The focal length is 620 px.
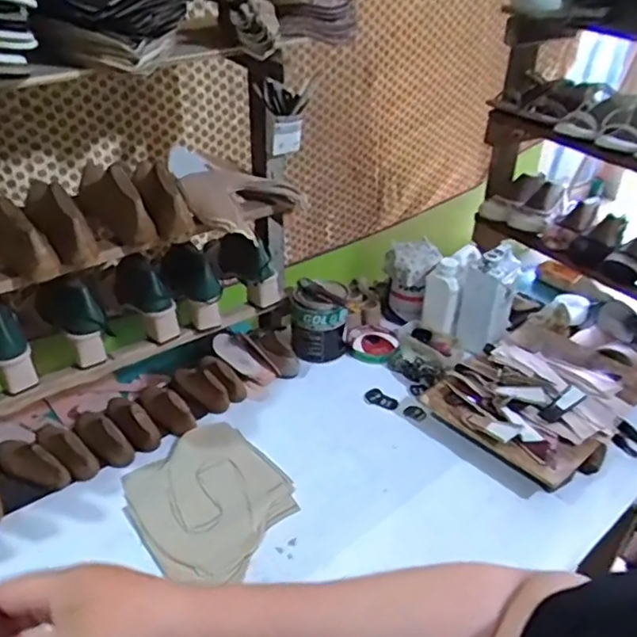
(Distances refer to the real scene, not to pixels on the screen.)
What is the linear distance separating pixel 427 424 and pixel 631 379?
1.312 feet

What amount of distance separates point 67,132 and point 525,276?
1.271m

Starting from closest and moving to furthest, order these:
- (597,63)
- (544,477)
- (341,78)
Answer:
1. (544,477)
2. (341,78)
3. (597,63)

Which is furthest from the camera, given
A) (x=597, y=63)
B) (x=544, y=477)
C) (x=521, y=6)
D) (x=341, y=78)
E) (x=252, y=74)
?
(x=597, y=63)

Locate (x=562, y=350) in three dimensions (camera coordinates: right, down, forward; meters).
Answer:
(0.468, 0.062, 1.199)

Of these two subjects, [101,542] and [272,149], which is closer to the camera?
[101,542]

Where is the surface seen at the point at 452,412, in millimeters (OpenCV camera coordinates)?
(221, 155, 1033)

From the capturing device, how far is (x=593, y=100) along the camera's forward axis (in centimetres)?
140.6

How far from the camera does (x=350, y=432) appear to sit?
1.055m

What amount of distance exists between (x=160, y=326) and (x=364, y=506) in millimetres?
448

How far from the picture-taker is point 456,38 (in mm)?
1662

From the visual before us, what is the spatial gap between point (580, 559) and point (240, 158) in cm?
100.9

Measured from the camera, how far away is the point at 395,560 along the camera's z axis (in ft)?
2.883

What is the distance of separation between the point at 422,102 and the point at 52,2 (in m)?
1.128

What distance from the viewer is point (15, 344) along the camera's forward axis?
91.6 cm

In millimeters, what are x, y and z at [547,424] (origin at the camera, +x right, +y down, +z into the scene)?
(364, 168, 991)

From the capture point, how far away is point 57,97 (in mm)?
1116

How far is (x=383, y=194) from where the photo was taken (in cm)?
174.4

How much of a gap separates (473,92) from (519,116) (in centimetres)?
52.4

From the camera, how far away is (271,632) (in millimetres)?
369

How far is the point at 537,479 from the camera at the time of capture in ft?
3.104

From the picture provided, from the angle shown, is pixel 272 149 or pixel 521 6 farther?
pixel 521 6

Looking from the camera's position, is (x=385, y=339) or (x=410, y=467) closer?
(x=410, y=467)
